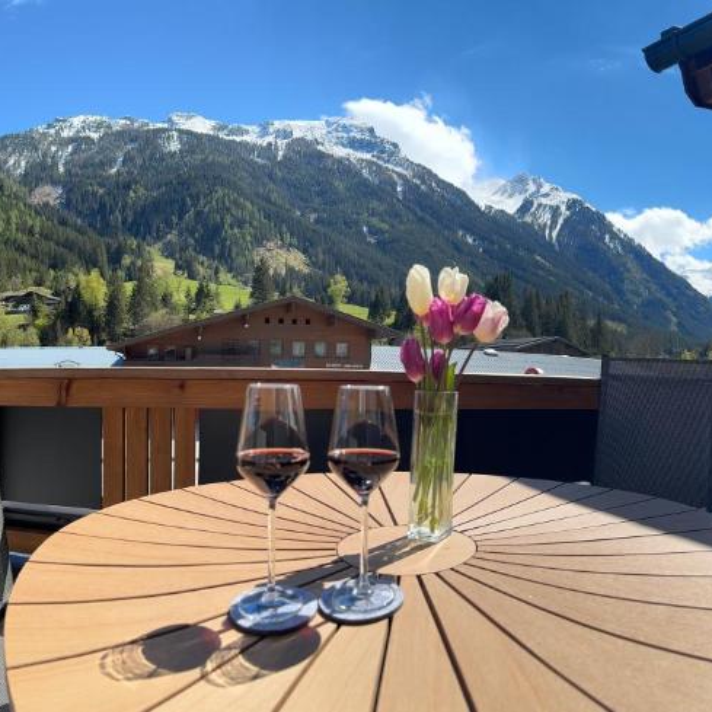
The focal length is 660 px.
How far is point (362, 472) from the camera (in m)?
0.885
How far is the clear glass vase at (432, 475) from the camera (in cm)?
107.6
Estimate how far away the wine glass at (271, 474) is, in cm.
84.7
